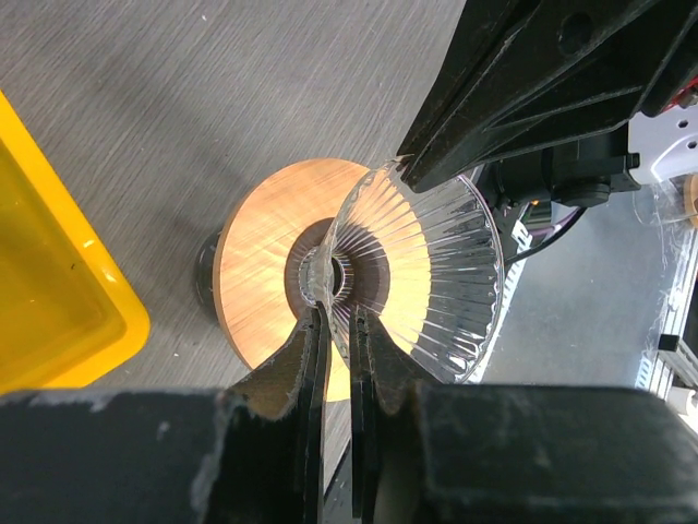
The yellow tray @ 65,317 sits 26.7 centimetres from the camera.
A straight line from the dripper @ 436,262 to the table @ 218,98 would be 22.0 centimetres long.
The camera is separated from the table @ 218,98 by 32.3 centimetres.
The camera is separated from the dripper @ 436,262 by 20.9 centimetres.
The z-distance from the camera to the point at 134,333 is 23.4 centimetres.
Comparing how far the point at 53,118 and the point at 603,269 are from the camera, the farther is the point at 603,269.
